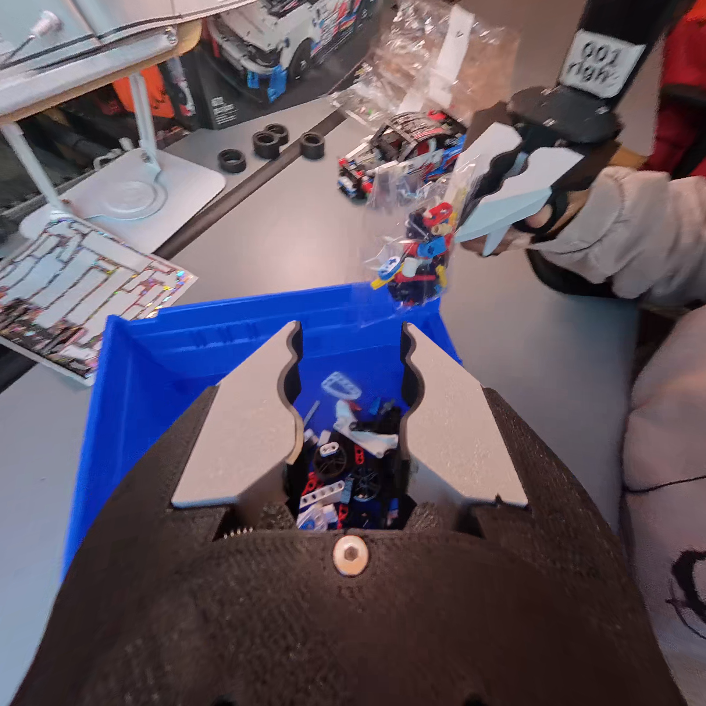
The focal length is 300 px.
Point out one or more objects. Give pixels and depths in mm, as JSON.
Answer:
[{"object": "grey table", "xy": [290, 229], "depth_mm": 427}, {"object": "white stand", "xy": [126, 191], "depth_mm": 411}, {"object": "blue bin", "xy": [126, 401], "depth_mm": 220}, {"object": "holographic sticker sheet", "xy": [76, 275], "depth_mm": 351}, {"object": "partly assembled car model", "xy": [405, 153], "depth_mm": 441}, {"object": "bag", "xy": [416, 252], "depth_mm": 153}]

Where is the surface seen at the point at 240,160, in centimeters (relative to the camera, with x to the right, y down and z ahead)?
(-17.6, -30.1, 46.3)

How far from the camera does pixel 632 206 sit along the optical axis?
0.304 m

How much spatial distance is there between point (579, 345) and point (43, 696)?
485 millimetres

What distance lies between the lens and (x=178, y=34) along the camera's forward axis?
0.330m

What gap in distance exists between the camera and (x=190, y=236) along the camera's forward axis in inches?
15.84

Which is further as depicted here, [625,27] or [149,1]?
[149,1]

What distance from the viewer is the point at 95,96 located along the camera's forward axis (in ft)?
4.961

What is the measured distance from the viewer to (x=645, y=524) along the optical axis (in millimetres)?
262

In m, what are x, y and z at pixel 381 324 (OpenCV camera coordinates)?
(0.030, -0.031, 0.315)

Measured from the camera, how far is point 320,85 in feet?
1.920

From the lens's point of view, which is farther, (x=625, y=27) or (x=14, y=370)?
(x=14, y=370)

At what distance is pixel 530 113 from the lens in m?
0.202

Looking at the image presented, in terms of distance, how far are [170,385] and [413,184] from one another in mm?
274

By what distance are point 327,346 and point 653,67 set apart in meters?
1.206

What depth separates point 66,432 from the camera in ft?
0.901

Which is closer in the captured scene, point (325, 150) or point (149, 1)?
point (149, 1)

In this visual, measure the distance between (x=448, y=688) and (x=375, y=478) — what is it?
23.7cm
